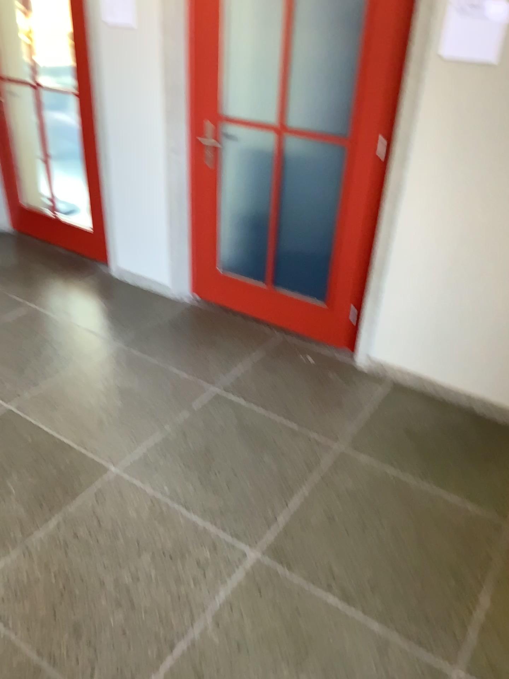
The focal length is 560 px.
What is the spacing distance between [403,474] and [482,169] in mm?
1293

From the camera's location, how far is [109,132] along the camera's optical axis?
132 inches

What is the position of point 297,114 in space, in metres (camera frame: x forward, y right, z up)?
(3.85, 0.30, 1.49)

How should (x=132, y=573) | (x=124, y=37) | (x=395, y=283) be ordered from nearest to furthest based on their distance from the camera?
1. (x=132, y=573)
2. (x=395, y=283)
3. (x=124, y=37)

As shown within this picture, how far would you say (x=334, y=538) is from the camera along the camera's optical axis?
207cm

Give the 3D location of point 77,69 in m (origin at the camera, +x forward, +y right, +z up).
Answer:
(3.21, -1.01, 1.50)

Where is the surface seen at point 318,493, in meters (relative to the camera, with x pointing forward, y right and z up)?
(2.25, 0.26, -0.64)

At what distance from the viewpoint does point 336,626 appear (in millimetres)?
1779

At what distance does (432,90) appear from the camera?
7.52 ft

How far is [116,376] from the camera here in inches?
112

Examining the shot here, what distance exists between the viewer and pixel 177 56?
2.97 meters

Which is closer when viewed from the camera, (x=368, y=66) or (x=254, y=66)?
(x=368, y=66)

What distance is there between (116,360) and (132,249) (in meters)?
0.97

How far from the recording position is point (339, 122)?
362 centimetres

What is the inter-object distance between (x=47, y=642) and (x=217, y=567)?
22.3 inches

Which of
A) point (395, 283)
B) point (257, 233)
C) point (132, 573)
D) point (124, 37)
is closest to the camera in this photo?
point (132, 573)

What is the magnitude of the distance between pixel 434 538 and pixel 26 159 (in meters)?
3.71

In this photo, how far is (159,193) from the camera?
336 cm

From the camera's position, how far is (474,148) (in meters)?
2.28

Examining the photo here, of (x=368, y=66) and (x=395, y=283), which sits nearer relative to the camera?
(x=368, y=66)

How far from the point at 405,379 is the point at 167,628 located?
1691 mm

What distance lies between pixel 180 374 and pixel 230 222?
46.3 inches

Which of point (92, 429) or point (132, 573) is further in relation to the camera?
point (92, 429)
